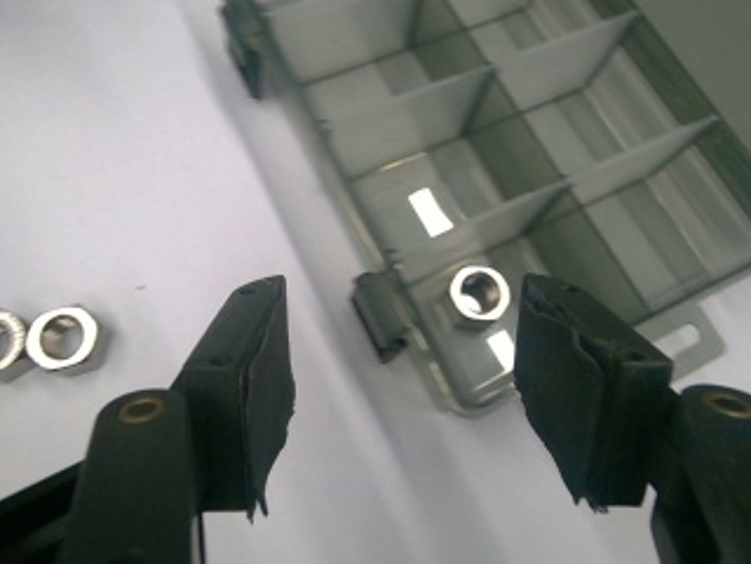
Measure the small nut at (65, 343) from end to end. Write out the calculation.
Actual size ≈ 2.2 cm
Opposite edges: (65, 309), (65, 374)
Size in the image = 374 - 309 = 65 px
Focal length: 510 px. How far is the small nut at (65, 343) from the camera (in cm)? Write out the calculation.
Distance from the camera = focal length · actual size / size in the image = 510 · 2.2 / 65 = 17.3 cm
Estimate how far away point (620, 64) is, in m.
0.226
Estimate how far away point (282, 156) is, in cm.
20.4
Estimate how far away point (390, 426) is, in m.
0.175
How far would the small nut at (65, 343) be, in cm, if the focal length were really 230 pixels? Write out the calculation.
Distance from the camera = focal length · actual size / size in the image = 230 · 2.2 / 65 = 7.8 cm
